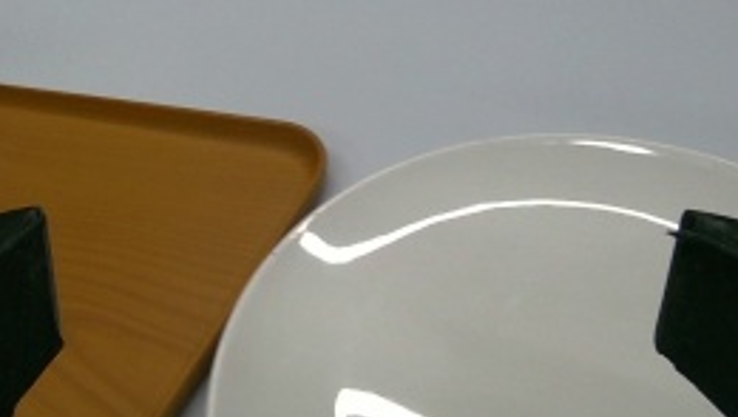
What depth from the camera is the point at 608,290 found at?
205mm

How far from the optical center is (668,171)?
0.227 meters

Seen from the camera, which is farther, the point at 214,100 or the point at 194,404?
the point at 214,100

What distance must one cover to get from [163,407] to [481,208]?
13.1cm

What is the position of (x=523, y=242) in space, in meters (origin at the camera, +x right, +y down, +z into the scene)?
(0.053, 0.012, 0.222)

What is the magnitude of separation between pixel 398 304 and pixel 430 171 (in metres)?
0.057

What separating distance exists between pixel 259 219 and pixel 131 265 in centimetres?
5.5

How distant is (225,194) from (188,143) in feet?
0.159

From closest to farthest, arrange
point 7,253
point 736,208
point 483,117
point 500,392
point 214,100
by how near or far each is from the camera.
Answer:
1. point 7,253
2. point 500,392
3. point 736,208
4. point 483,117
5. point 214,100

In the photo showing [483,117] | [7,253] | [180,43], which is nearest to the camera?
[7,253]

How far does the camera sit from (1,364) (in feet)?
0.232

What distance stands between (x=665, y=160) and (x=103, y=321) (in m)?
0.211

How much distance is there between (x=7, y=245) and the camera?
2.86 inches

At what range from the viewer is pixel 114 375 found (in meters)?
0.204

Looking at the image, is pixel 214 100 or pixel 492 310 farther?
pixel 214 100

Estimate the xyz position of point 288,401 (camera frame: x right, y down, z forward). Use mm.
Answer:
(-24, 57, 182)

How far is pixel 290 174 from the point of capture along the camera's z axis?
0.269 m

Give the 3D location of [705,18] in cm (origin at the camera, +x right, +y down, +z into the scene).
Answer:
(16.6, -9.5, 32.6)

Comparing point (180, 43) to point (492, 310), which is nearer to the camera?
point (492, 310)

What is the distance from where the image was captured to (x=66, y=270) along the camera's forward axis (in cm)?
24.4

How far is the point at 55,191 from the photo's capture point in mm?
285

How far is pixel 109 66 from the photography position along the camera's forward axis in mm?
378

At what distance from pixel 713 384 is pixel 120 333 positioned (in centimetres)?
19.2
